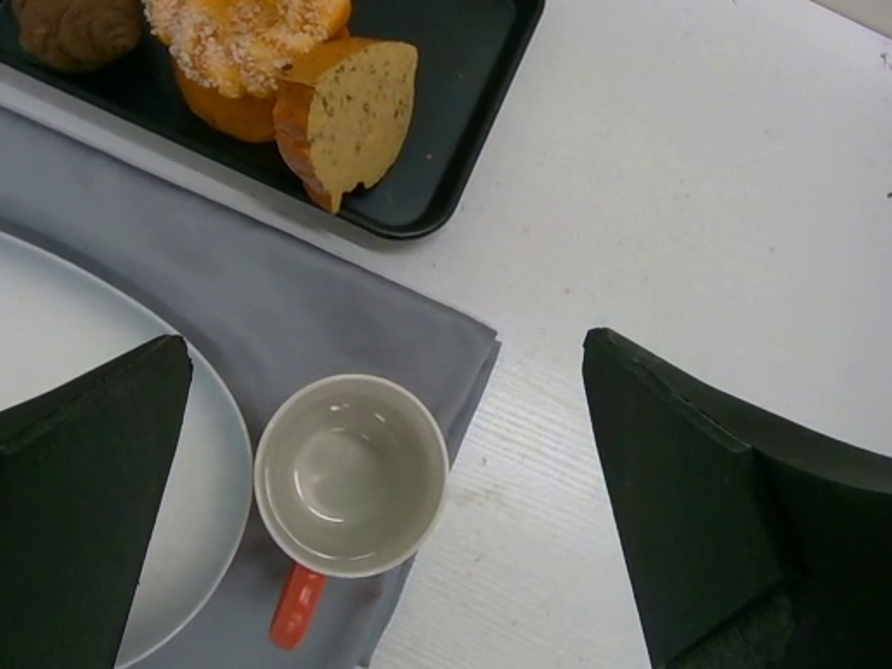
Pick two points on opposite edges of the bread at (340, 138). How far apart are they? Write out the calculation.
True size ≈ 9.7 cm
Edge pixels: (334, 212), (349, 38)
Size in pixels = √((349 - 334)² + (212 - 38)²) = 175 px
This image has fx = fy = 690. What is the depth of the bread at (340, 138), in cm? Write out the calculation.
Distance from the camera = focal length · true size / size in pixels = 690 · 9.7 / 175 = 38.2 cm
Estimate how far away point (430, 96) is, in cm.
46.8
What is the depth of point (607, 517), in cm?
39.5
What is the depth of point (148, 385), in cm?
12.9
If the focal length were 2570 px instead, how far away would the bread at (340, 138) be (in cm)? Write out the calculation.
Distance from the camera = focal length · true size / size in pixels = 2570 · 9.7 / 175 = 142.5 cm
